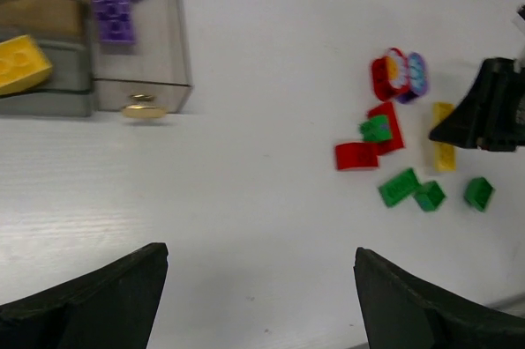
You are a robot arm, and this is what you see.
<question>Which lateral direction should the end effector move to line up with the red lego at pixel column 354, row 156?</question>
<answer>Right</answer>
<question>Which direction, right or left, would a robot push the purple brick at pixel column 112, row 13 to get it to the yellow brick at pixel column 20, row 66?</question>
<answer>Left</answer>
<question>The yellow brick at pixel column 20, row 66 is the target. Does the red lego at pixel column 354, row 156 need to go farther from the camera or closer to it to reach it? Answer with one word.</question>
<answer>Closer</answer>
